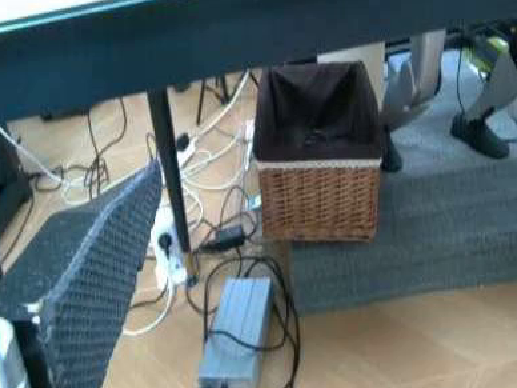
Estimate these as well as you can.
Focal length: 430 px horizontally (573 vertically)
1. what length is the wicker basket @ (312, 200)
It's about 0.284 m long.
